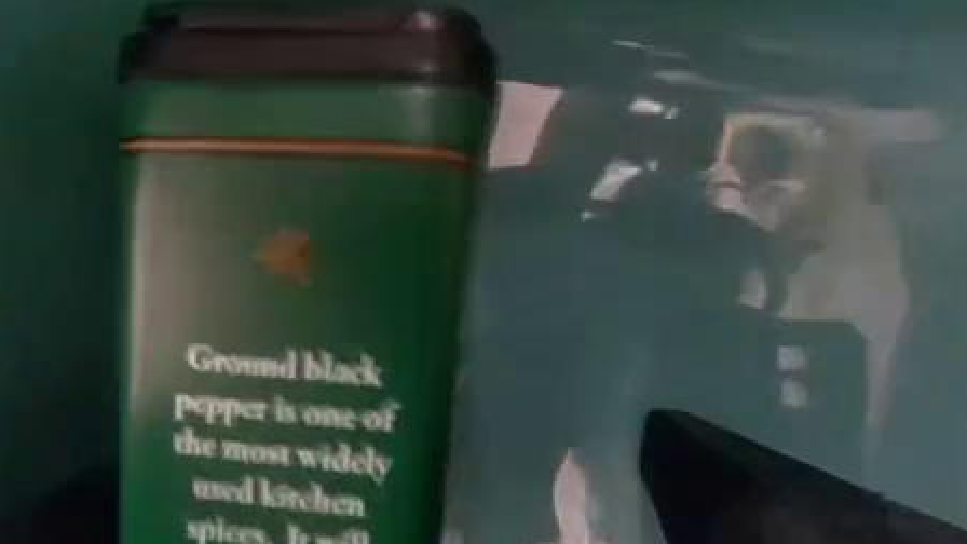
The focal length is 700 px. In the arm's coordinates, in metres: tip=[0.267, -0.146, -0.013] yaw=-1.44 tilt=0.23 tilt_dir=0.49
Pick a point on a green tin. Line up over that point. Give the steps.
Green tin: at (303, 361)
Where the gripper would land: (447, 445)
Error right in the image ≈ -0.013 m
Error up in the image ≈ 0.022 m
Image right, in the arm's axes = (cos(yaw), sin(yaw)) = (cos(-1.44), sin(-1.44)) = (0.130, -0.991)
Image up, in the arm's axes = (-sin(yaw), cos(yaw)) = (0.991, 0.130)
Move = error right × image right + error up × image up = -0.013 × (0.130, -0.991) + 0.022 × (0.991, 0.130) = (0.020, 0.016) m
New position = tip + move = (0.267, -0.146) + (0.020, 0.016) = (0.287, -0.130) m
Distance to move = √(0.020² + 0.016²) = 0.026 m
Lined up before moving (within 0.02 m)? 0.026 ≥ 0.02, so no
